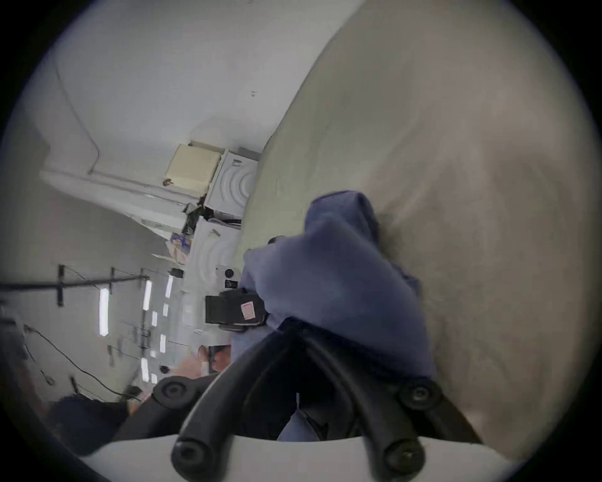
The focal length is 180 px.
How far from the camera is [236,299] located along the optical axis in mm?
188

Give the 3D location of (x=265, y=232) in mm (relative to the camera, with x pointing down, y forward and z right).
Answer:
(-21, 433, -88)

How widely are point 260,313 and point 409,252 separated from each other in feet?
0.49

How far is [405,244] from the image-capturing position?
9.0cm

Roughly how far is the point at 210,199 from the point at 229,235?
0.32m

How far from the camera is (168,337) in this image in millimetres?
2890

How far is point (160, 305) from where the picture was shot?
2.96m

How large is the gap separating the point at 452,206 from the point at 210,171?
1.71 m

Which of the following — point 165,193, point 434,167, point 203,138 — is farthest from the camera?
point 165,193

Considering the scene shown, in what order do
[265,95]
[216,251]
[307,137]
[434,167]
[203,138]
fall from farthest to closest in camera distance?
[203,138], [216,251], [265,95], [307,137], [434,167]

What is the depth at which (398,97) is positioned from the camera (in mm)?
105

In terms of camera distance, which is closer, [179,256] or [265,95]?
[265,95]

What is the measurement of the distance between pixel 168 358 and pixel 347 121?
472.5cm

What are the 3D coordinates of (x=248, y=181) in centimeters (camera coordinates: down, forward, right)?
(-50.1, 139.2, -43.8)

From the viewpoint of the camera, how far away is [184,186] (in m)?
1.44

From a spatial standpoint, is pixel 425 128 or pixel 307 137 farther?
pixel 307 137

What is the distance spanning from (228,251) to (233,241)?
86 mm

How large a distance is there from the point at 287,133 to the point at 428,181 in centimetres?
61.3

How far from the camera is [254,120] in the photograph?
113.3cm

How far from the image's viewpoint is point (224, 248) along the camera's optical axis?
1237 mm

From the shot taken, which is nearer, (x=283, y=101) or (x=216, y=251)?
(x=283, y=101)

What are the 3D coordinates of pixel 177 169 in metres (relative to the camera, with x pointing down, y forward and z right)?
(-0.645, 1.266, -1.102)

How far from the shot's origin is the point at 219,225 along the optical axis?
1.25 metres
